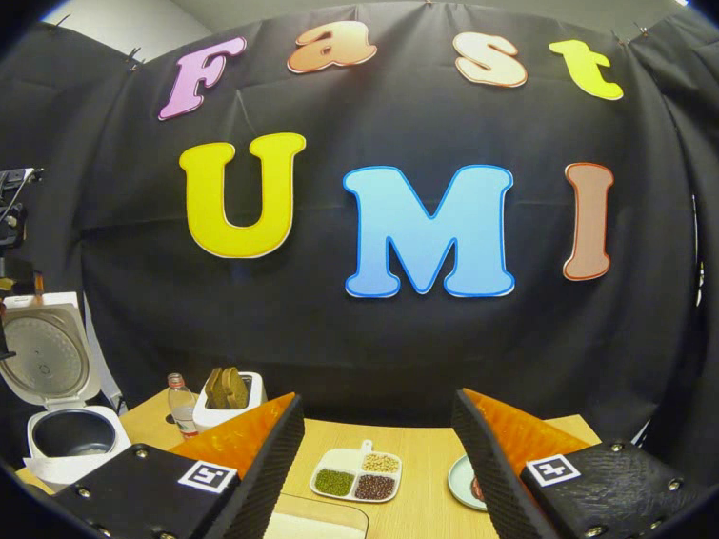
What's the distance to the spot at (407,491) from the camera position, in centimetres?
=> Maybe 40.2cm.
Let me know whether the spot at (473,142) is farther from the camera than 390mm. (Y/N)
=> Y
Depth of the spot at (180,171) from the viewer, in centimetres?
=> Somewhere near 66.0cm.
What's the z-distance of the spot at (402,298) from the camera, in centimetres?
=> Estimated at 62.7cm.
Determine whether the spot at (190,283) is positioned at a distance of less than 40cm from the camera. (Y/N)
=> N
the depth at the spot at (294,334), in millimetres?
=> Roughly 663mm.
